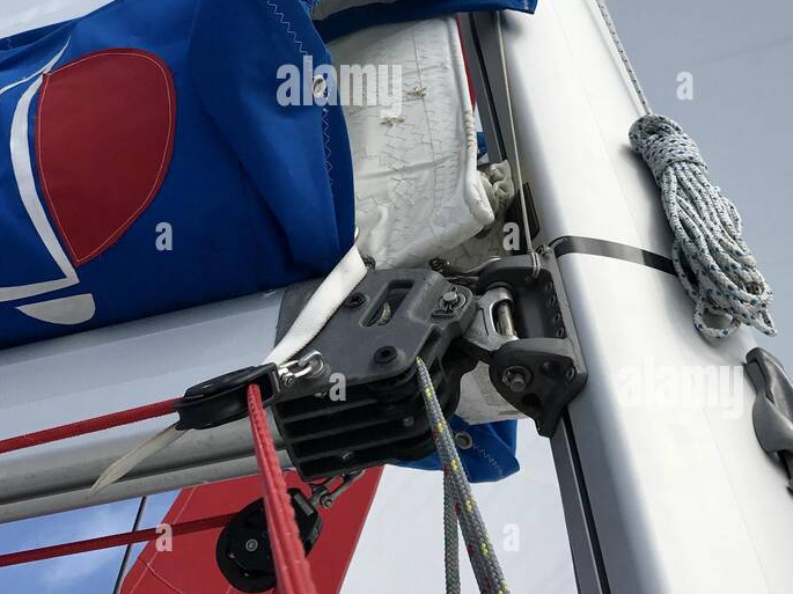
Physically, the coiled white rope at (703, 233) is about thirty-nine centimetres in length.
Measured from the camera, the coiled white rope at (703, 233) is two hundred seven centimetres away.
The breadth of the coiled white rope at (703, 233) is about eleven centimetres.
